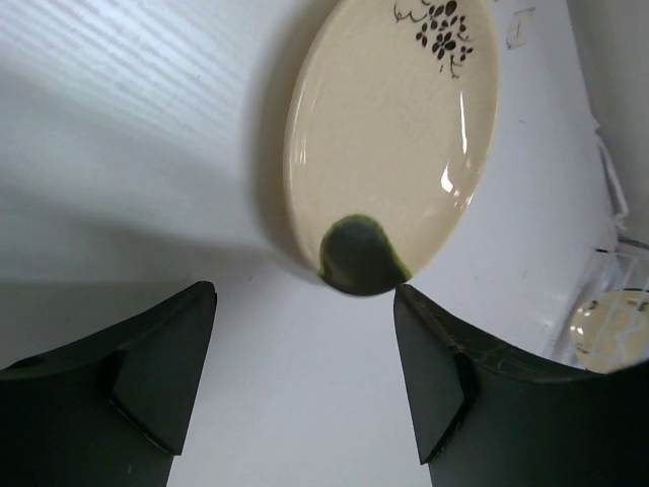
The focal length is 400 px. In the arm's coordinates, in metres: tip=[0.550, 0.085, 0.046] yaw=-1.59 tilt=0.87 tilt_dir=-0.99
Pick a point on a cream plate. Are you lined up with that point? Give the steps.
Cream plate: at (392, 116)
Where the gripper would land if lowered vertically: (256, 265)
Gap right in the image ~ 0.078 m
Gap up in the image ~ 0.055 m
Image right, in the arm's axes = (cos(yaw), sin(yaw)) = (cos(-1.59), sin(-1.59)) = (-0.019, -1.000)
Image up, in the arm's axes = (-sin(yaw), cos(yaw)) = (1.000, -0.019)
Move = gap right * image right + gap up * image up = 0.078 * (-0.019, -1.000) + 0.055 * (1.000, -0.019) = (0.054, -0.079) m
Goal = tip + move = (0.550, 0.085) + (0.054, -0.079) = (0.604, 0.006) m
Length of the move = sqrt(0.054**2 + (-0.079)**2) = 0.096 m
Lined up (within 0.02 m)? 0.096 >= 0.02, so no
